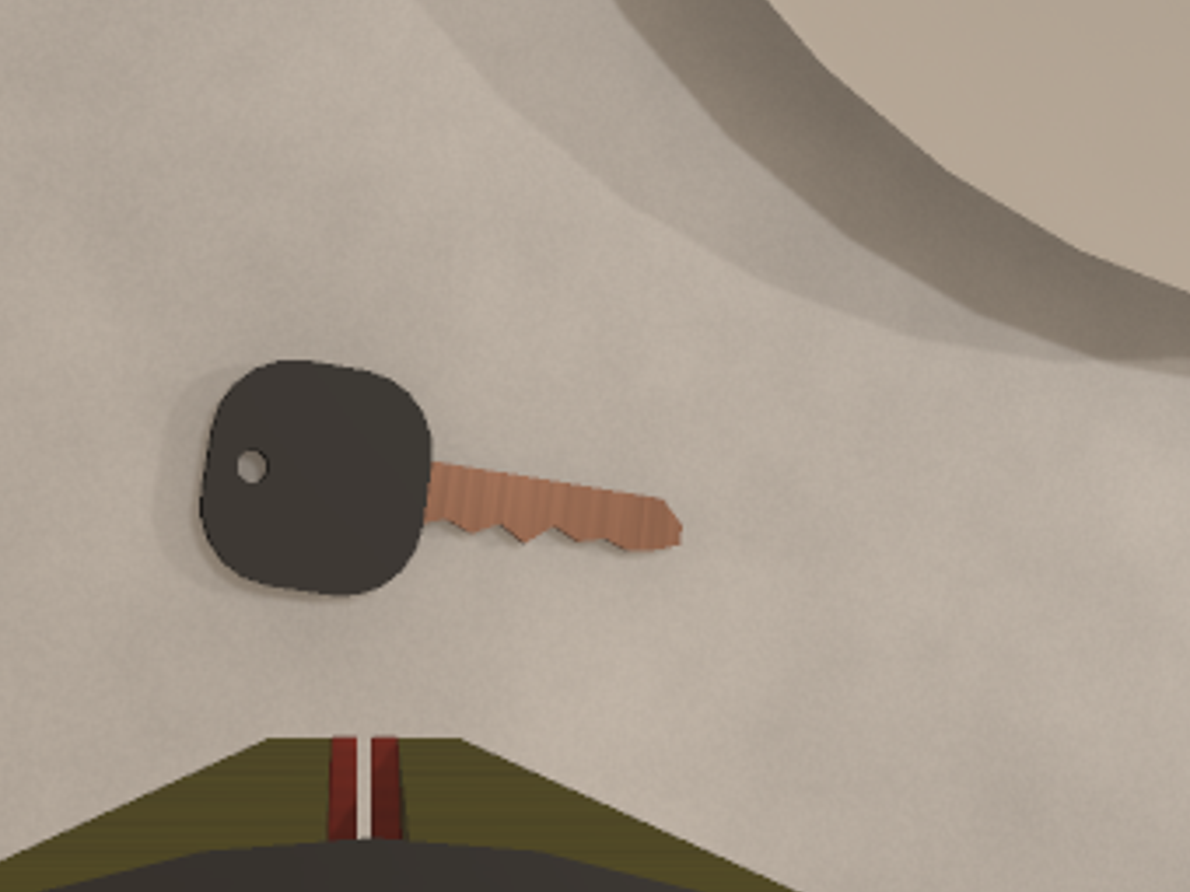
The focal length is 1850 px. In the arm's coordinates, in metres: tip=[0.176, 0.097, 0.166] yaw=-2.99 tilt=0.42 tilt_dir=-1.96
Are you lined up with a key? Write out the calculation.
Key: at (372, 484)
Spot straight below the gripper: (172, 674)
Error right in the picture ≈ 0.024 m
Error up in the picture ≈ 0.023 m
Picture right, in the arm's axes = (cos(yaw), sin(yaw)) = (cos(-2.99), sin(-2.99)) = (-0.989, -0.151)
Picture up, in the arm's axes = (-sin(yaw), cos(yaw)) = (0.151, -0.989)
Move = error right × picture right + error up × picture up = 0.024 × (-0.989, -0.151) + 0.023 × (0.151, -0.989) = (-0.020, -0.026) m
Goal = tip + move = (0.176, 0.097) + (-0.020, -0.026) = (0.156, 0.071) m
Distance to move = √((-0.020)² + (-0.026)²) = 0.033 m
Lined up (within 0.02 m)? 0.033 ≥ 0.02, so no
